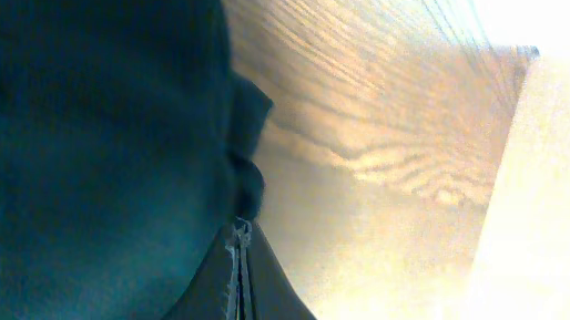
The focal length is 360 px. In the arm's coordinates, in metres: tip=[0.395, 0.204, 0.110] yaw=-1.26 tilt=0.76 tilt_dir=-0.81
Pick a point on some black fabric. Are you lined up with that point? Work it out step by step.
Black fabric: pixel (73, 174)
Spot straight below the gripper: (101, 170)
Error right in the image ≈ -0.013 m
Error up in the image ≈ 0.000 m
Image right, in the arm's axes = (cos(yaw), sin(yaw)) = (cos(-1.26), sin(-1.26)) = (0.306, -0.952)
Image up, in the arm's axes = (-sin(yaw), cos(yaw)) = (0.952, 0.306)
Move = error right × image right + error up × image up = -0.013 × (0.306, -0.952) + 0.000 × (0.952, 0.306) = (-0.004, 0.012) m
New position = tip + move = (0.395, 0.204) + (-0.004, 0.012) = (0.391, 0.216) m
Length of the move = √((-0.004)² + 0.012²) = 0.013 m
Lined up (within 0.02 m)? 0.013 < 0.02, so yes
